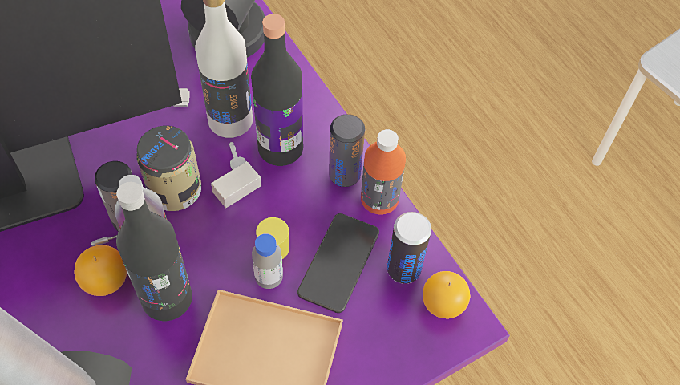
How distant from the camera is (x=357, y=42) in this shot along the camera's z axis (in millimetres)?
2759

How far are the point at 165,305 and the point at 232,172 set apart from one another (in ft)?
0.838

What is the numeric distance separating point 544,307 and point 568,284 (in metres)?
0.102

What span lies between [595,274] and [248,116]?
1330 mm

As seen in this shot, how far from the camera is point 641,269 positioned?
7.710ft

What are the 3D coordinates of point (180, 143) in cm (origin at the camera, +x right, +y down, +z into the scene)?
(-23.8, -7.4, 125.2)

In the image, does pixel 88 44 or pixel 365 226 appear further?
pixel 365 226

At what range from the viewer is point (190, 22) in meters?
1.444

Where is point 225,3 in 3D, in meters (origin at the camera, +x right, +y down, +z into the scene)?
(-0.187, -0.309, 1.373)

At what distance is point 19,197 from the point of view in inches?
52.21

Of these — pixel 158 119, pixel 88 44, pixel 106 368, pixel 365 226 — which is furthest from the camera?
pixel 158 119

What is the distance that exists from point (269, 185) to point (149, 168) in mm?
211

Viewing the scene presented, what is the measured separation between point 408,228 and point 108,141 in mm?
549

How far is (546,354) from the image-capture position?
2.210 m

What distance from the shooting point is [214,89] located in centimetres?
130.3

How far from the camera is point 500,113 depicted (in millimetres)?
2623

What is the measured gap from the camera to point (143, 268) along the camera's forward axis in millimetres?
1086

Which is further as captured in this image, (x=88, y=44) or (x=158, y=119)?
(x=158, y=119)

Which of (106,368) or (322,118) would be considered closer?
(106,368)

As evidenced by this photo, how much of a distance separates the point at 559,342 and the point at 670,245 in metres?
0.466

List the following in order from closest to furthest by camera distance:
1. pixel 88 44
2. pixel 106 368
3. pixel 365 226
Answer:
pixel 106 368 → pixel 88 44 → pixel 365 226

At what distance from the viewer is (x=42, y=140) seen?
50.84 inches

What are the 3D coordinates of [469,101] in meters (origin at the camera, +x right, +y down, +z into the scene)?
(0.409, -0.287, 2.645)
